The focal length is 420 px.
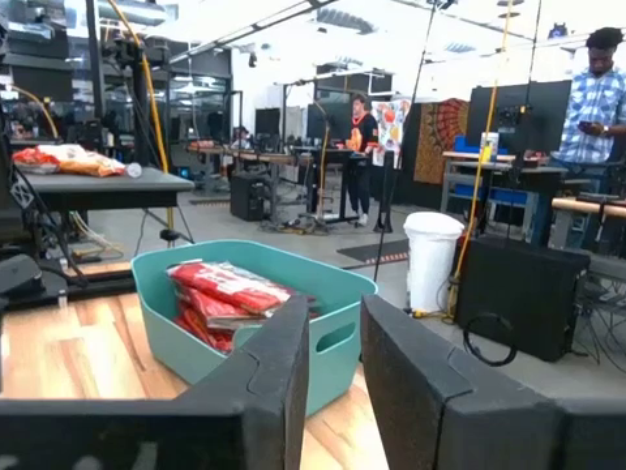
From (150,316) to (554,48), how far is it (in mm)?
5627

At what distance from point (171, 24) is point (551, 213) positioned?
487.1cm

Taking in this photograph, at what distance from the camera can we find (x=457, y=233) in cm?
264.1

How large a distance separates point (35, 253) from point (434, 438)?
2.302ft

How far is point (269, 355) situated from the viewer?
0.071 m

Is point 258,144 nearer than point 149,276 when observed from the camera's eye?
No

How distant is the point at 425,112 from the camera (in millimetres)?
5534

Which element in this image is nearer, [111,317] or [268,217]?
[111,317]

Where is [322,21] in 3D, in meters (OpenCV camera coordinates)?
(0.122, -2.774, 5.482)

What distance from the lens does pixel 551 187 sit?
2.723m

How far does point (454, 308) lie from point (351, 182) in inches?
100.11

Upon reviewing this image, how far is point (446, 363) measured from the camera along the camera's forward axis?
0.226ft

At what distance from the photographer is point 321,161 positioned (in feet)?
15.192

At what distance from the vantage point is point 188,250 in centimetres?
57.7

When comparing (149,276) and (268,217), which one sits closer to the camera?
(149,276)

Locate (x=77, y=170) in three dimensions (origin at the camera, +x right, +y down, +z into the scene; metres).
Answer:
(-0.599, -0.164, 1.046)

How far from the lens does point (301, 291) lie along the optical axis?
0.559 m
